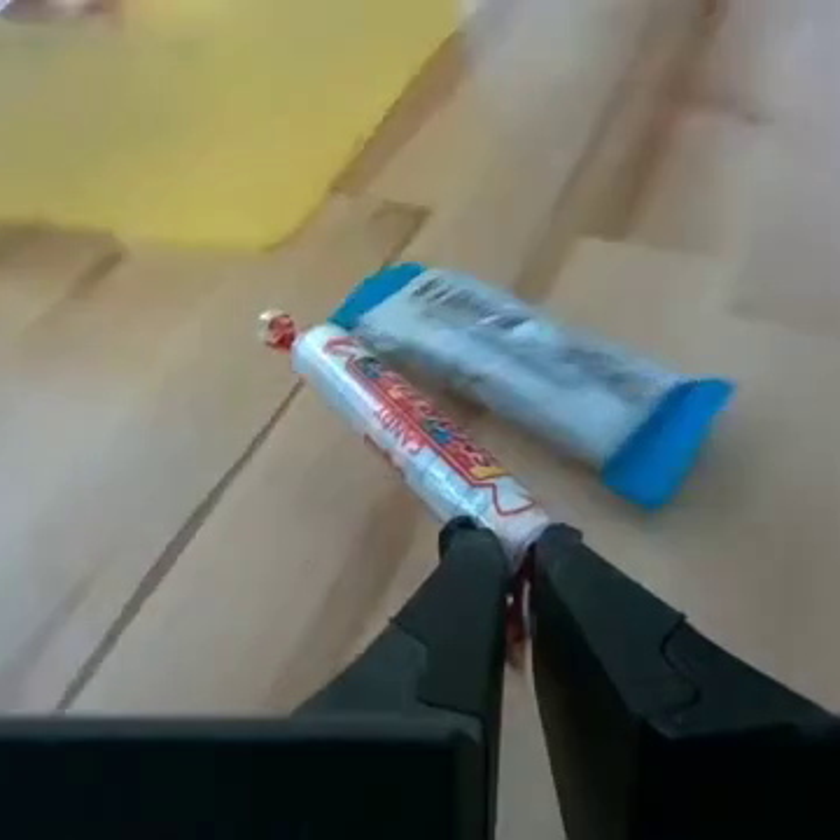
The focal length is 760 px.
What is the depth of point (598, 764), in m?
0.069
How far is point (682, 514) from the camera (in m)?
0.146
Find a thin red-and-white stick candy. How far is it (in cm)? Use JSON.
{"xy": [393, 423], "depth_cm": 12.1}
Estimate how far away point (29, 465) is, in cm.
17.1
